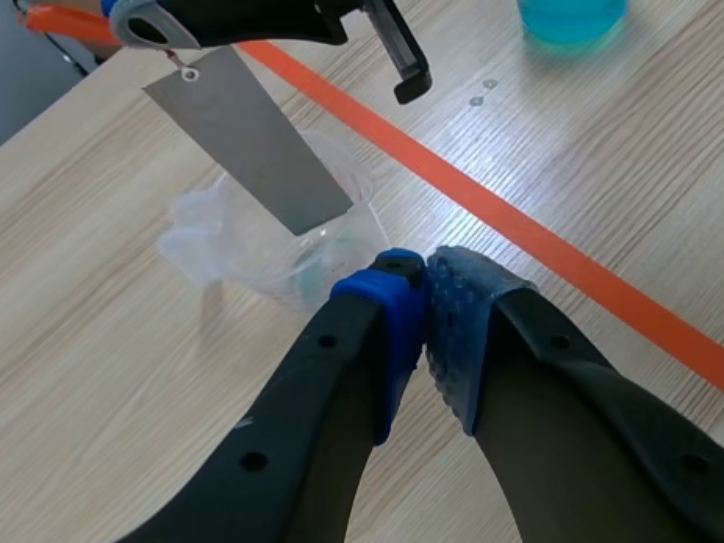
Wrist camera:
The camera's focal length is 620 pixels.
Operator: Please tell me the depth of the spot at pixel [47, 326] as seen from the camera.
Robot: 448 mm
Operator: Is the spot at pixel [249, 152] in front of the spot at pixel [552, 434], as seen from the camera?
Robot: No
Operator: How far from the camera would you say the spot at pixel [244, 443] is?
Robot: 71 mm
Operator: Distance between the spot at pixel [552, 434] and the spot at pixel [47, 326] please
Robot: 443 mm
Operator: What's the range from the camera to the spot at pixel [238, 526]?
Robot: 60 mm
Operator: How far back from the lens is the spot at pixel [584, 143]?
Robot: 391 mm
